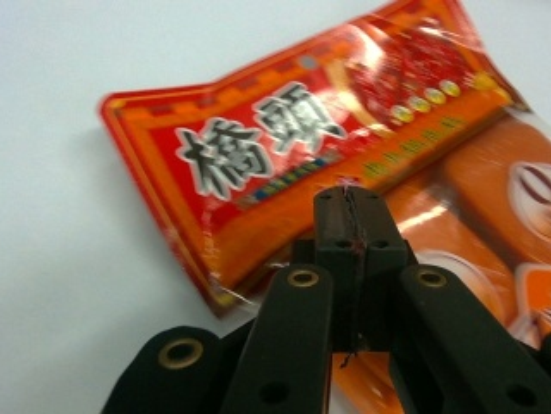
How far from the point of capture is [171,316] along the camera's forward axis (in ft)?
0.407

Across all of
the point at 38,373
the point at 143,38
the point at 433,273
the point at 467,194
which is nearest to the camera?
the point at 433,273

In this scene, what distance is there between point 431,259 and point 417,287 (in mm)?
49

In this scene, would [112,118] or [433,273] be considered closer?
[433,273]

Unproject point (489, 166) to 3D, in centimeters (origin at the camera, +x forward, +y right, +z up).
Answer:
(14.1, 8.5, 1.6)

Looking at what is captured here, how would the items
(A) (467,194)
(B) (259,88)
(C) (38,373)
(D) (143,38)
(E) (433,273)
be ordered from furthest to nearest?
(D) (143,38) → (B) (259,88) → (A) (467,194) → (C) (38,373) → (E) (433,273)

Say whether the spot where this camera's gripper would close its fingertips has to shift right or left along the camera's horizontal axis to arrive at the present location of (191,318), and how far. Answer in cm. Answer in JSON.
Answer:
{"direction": "left", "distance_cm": 4.7}

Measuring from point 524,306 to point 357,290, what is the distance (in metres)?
0.074

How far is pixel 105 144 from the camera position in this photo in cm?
15.6

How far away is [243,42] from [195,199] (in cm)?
10.3

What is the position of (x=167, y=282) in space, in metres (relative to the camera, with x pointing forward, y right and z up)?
(0.130, -0.036, -0.025)

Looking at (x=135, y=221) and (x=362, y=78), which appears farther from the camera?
(x=362, y=78)

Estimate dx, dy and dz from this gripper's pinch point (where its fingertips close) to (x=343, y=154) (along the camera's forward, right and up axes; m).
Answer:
(0.038, 0.008, 0.029)

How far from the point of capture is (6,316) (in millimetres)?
121

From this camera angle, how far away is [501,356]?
0.049m

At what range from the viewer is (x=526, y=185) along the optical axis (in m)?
0.137

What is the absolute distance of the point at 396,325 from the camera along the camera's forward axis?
0.072m

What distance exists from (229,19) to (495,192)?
0.159 meters

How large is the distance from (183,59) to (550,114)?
19.5 centimetres

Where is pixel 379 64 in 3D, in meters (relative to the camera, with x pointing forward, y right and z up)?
(0.170, 0.049, 0.066)

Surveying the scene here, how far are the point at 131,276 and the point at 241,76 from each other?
0.296 feet

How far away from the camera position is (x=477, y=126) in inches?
6.06

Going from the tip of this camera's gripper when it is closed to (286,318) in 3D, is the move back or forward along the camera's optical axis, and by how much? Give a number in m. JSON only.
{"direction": "back", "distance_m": 0.051}

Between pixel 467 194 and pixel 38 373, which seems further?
pixel 467 194

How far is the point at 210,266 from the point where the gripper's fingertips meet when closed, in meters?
0.045

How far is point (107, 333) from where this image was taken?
12.0cm

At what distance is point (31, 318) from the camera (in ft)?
0.397
